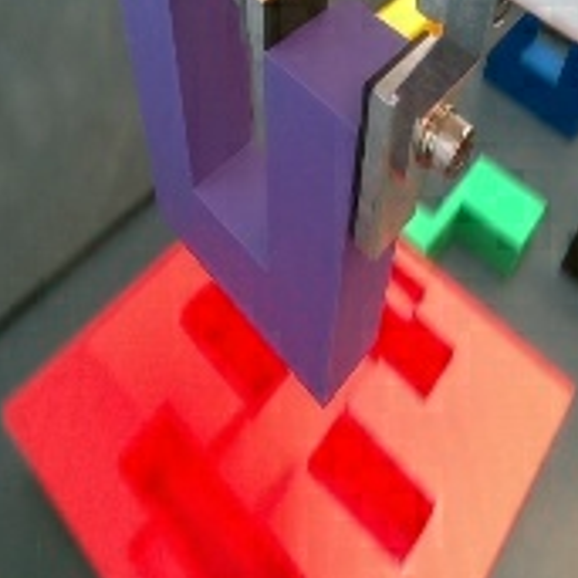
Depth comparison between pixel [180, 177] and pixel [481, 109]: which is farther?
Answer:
pixel [481, 109]
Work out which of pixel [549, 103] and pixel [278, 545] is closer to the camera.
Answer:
pixel [278, 545]
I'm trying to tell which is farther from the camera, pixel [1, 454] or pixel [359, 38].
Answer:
pixel [1, 454]
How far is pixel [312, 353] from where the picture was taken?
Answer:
about 19.3cm
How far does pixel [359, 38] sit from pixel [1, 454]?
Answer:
about 30.6cm
